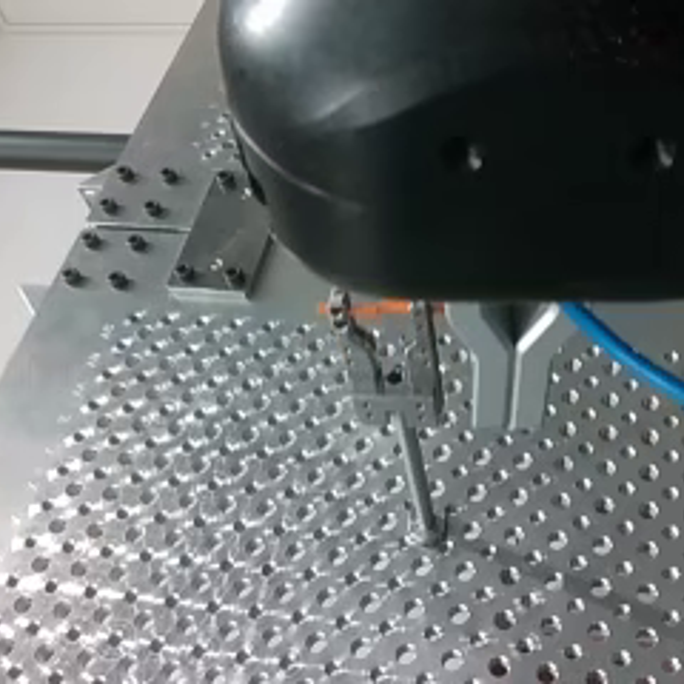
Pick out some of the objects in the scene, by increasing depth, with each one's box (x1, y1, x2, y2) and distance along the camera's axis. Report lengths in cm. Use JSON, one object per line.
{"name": "metal bracket plate", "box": [328, 291, 445, 428], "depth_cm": 30.3}
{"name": "dark metal tube", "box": [393, 416, 442, 544], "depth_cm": 34.2}
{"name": "metal bracket plate", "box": [171, 182, 274, 302], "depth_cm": 51.6}

